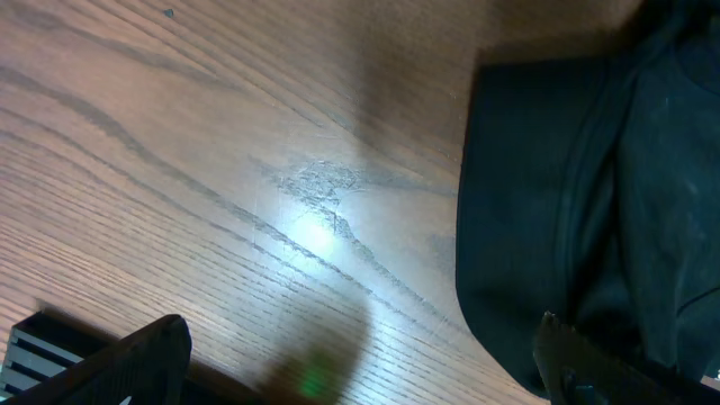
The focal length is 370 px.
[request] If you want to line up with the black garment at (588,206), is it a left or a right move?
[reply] Right.
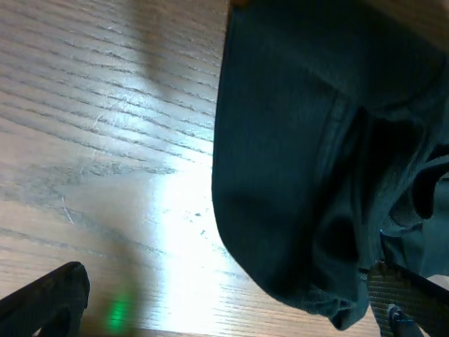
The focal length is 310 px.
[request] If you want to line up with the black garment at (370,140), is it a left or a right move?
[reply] Right.
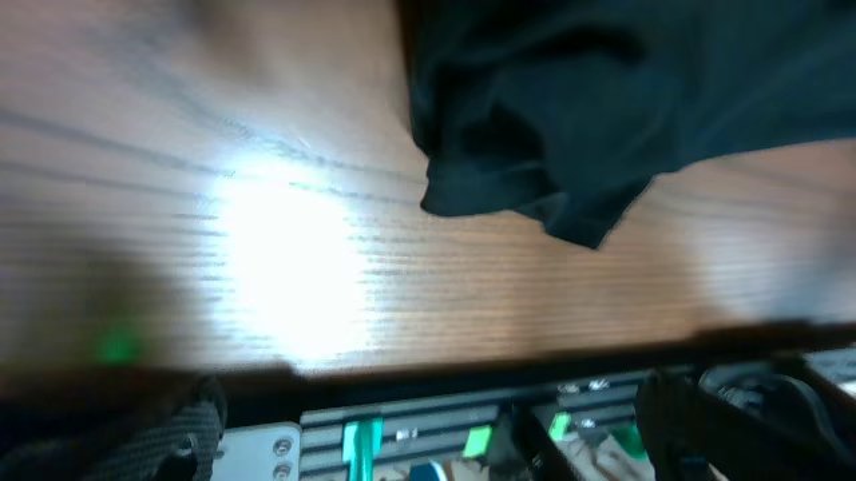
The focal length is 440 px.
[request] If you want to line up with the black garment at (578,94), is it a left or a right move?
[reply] Right.
